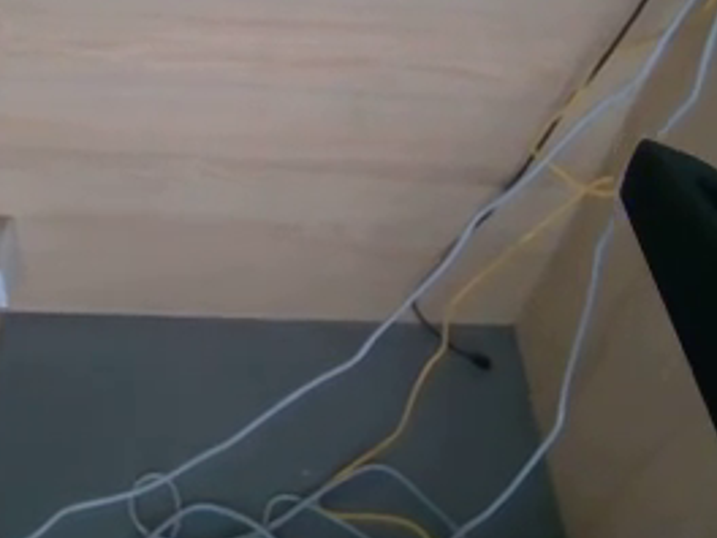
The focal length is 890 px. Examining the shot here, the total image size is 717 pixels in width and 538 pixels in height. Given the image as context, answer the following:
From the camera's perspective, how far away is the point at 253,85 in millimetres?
993

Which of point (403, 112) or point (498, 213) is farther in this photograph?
point (498, 213)

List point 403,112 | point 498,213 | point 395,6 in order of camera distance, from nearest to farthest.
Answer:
1. point 395,6
2. point 403,112
3. point 498,213

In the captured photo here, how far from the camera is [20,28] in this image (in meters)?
0.88

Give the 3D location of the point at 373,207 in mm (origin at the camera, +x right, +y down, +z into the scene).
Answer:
(18, -79, 1180)

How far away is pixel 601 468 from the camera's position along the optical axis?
117.1 cm

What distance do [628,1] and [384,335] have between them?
602mm

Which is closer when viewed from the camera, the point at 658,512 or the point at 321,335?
the point at 658,512

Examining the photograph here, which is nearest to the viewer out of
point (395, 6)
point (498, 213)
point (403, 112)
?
point (395, 6)

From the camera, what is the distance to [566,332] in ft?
4.11

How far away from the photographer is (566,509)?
1258mm

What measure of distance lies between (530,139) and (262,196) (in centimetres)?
33.6

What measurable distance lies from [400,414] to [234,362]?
246 millimetres

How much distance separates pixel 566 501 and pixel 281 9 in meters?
0.75

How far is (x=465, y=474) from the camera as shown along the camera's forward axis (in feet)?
4.19

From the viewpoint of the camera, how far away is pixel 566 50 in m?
1.01

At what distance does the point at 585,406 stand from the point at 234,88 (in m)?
0.60

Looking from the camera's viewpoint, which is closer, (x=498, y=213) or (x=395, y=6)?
(x=395, y=6)

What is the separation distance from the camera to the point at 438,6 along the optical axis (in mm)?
944

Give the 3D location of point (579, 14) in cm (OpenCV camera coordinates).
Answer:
(23.2, -27.0, 97.6)

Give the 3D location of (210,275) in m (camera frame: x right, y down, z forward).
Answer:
(-0.209, 0.011, 1.257)

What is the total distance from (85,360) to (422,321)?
503 millimetres

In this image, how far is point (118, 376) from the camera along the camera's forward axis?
126.4cm
